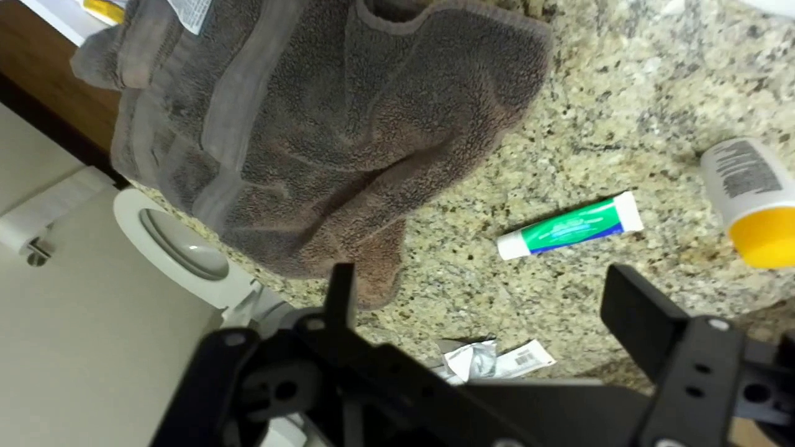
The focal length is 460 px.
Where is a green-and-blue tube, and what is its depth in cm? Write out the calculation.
Position in the image: (571, 227)
Edges: (499, 253), (637, 209)
Apparent span = √((637 − 499)² + (253 − 209)²) = 145 px
True span ≈ 12.0 cm
Distance = focal length × true span ÷ apparent span = 460 × 12.0 ÷ 145 = 38.1 cm
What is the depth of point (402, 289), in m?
0.522
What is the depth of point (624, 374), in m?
0.470
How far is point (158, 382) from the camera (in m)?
1.312
